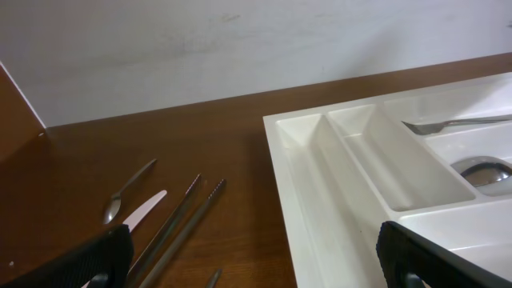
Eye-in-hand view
tool tip to the spoon seen at <484, 170>: 340mm.
sideways offset of the metal utensil seen at <114, 202> from fingertips: 200mm left.
the tray seen at <330, 142> offset left or right of the jaws: 109mm right.
remaining TCP advance to the tray seen at <330, 142>: 281mm.
forward reach from the fingertips to the metal utensil seen at <114, 202>: 218mm.
